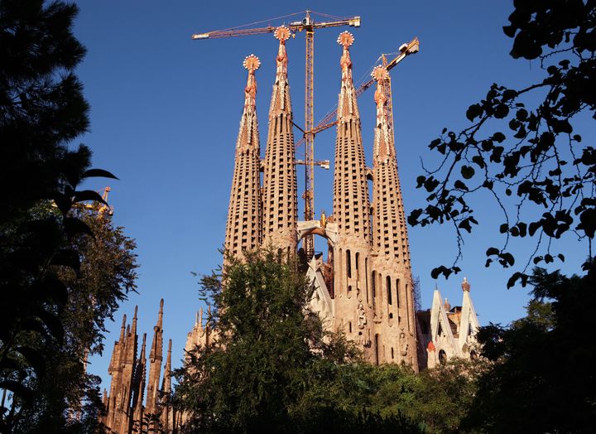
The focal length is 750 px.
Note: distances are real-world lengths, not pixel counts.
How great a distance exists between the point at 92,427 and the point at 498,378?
34.4 feet

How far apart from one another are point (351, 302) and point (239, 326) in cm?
2335

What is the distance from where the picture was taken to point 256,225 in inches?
1827

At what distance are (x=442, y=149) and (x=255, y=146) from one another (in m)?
42.6

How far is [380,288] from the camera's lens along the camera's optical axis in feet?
152

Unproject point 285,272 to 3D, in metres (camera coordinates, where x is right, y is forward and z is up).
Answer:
(-0.40, 23.23, -1.72)

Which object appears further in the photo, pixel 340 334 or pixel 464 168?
pixel 340 334

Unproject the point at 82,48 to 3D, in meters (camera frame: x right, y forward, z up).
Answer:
(-2.79, 9.66, 2.18)

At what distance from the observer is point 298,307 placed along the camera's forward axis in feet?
73.6

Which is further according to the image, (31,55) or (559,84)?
(31,55)

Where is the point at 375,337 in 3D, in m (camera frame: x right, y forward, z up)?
(4.71, 45.34, -7.32)

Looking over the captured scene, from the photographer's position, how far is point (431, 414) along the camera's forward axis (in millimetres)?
30672

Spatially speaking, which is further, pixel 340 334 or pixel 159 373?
pixel 159 373

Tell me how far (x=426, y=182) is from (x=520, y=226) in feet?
3.12

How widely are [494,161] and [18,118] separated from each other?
5.59 meters

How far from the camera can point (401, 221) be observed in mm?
48250

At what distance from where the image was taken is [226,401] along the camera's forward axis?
2028 centimetres

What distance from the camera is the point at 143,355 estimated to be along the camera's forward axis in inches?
1597

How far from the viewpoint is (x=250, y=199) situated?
47.1 meters

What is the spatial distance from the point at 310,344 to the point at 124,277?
7.74 metres

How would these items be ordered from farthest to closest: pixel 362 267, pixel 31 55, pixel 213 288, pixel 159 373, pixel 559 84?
pixel 362 267, pixel 159 373, pixel 213 288, pixel 31 55, pixel 559 84

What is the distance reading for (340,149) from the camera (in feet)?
162

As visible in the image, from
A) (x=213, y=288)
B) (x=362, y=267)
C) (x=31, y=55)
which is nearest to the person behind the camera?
(x=31, y=55)
